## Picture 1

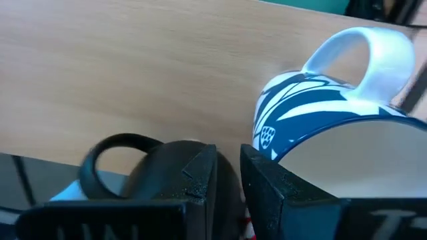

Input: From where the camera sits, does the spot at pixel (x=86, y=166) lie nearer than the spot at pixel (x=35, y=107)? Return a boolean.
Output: true
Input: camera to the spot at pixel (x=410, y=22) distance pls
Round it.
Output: 0.27 meters
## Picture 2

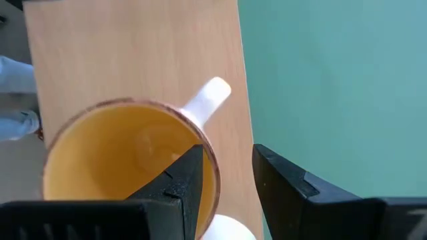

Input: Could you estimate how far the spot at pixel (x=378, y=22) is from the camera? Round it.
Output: 0.36 meters
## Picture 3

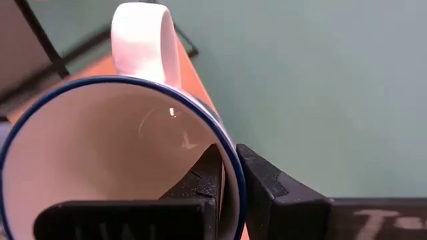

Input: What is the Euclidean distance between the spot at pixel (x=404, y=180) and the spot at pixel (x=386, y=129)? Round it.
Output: 0.09 meters
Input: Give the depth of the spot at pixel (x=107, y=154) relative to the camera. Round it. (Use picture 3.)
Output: 0.12 meters
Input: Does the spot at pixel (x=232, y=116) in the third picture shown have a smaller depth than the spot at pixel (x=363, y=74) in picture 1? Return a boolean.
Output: false
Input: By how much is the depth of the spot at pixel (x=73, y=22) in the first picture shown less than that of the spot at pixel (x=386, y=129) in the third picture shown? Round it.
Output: 0.15 meters
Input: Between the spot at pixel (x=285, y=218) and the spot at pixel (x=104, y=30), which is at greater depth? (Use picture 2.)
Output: the spot at pixel (x=104, y=30)
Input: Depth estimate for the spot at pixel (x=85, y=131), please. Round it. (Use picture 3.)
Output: 0.10 meters
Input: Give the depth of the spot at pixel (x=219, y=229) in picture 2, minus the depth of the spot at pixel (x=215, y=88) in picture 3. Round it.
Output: -0.14 meters
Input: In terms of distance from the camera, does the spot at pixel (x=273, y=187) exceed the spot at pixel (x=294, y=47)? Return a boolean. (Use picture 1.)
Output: false
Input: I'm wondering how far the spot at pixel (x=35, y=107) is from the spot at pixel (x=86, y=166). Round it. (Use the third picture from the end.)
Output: 0.13 meters
